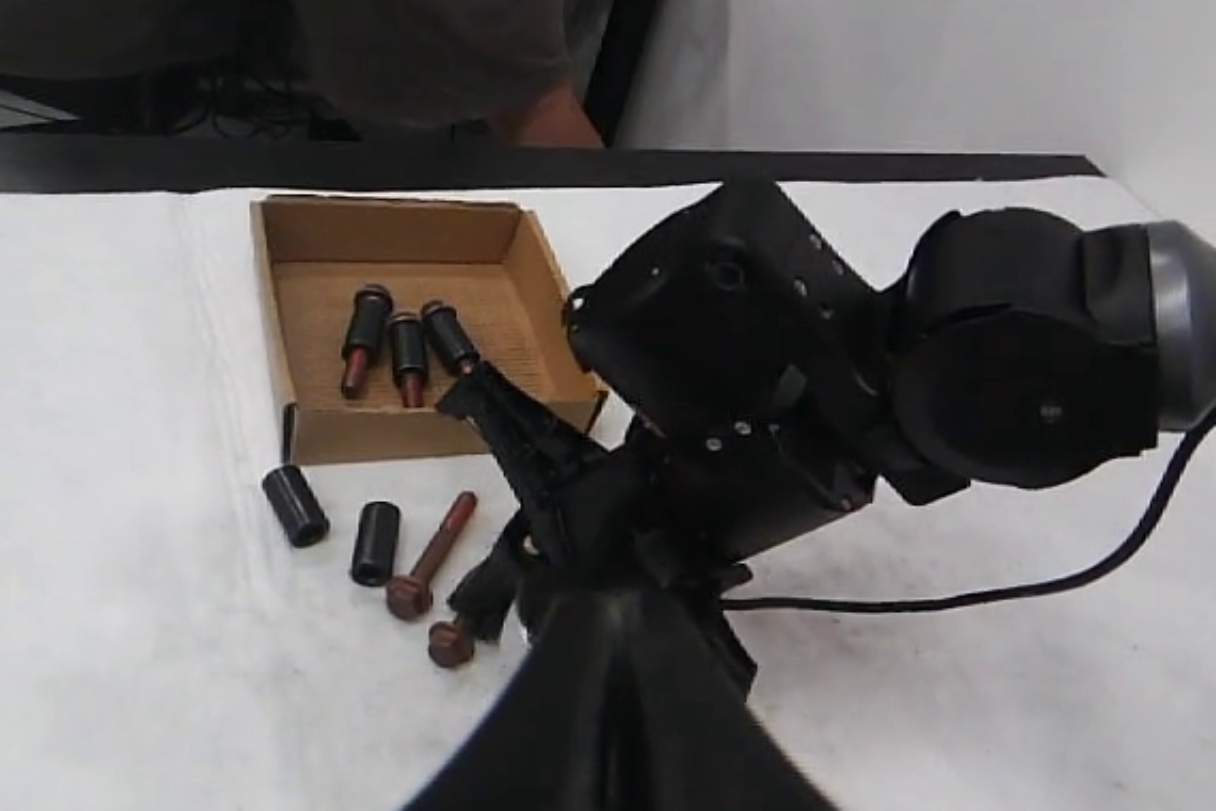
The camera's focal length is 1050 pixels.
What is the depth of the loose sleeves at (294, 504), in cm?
46.8
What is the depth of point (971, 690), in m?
0.49
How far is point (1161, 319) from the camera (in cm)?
28.0
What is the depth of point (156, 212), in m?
0.58
